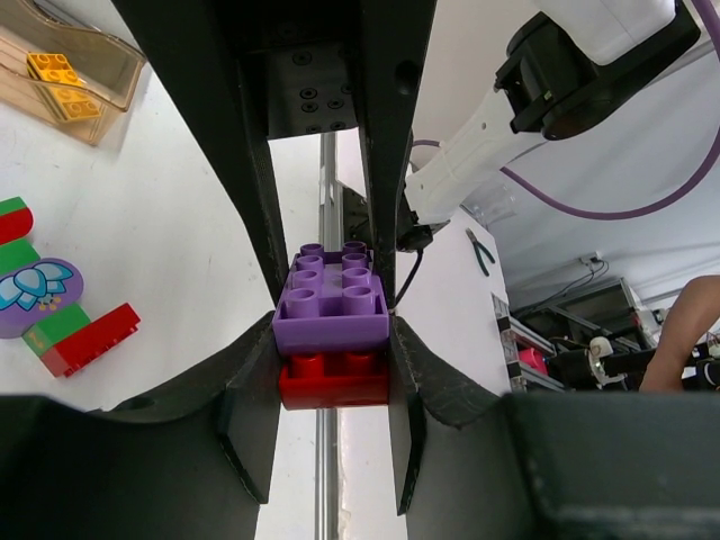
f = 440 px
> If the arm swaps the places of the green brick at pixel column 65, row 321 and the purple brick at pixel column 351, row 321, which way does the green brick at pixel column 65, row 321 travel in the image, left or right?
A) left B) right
B) right
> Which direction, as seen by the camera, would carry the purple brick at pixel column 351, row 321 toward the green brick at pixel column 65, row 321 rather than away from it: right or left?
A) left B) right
A) left
